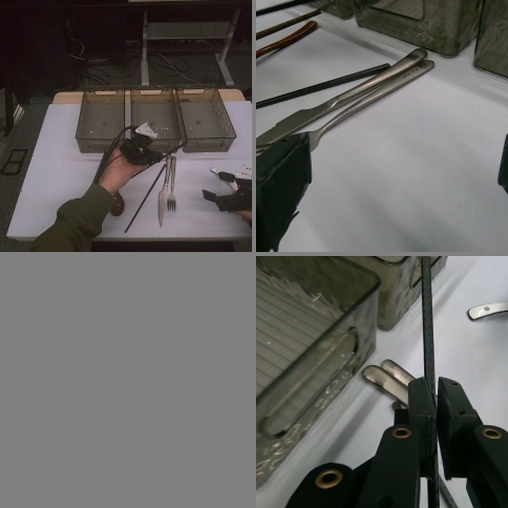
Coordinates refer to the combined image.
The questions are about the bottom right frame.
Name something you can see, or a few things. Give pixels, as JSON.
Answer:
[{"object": "black chopstick", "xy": [427, 324]}]

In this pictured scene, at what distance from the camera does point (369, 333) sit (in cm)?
18.5

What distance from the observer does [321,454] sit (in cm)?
17.7

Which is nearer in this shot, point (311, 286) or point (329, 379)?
point (329, 379)

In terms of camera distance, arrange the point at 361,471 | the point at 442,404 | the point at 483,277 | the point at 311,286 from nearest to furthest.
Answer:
the point at 361,471 < the point at 442,404 < the point at 311,286 < the point at 483,277

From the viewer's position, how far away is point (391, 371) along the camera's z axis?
8.22 inches

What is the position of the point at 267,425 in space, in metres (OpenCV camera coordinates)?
(-0.060, 0.023, 0.129)

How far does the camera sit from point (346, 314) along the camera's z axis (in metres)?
0.14

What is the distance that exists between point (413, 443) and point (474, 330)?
214 mm

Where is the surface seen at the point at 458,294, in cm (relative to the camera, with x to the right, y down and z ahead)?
(9.3, -10.7, 26.7)

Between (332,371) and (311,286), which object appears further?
(311,286)

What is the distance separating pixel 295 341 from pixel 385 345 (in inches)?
3.26

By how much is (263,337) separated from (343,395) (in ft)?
0.30

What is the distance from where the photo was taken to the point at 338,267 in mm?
180

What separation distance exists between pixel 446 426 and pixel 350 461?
11.6cm

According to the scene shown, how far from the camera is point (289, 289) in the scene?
0.806 feet

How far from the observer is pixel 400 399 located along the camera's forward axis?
0.20 metres

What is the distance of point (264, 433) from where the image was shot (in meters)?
0.13
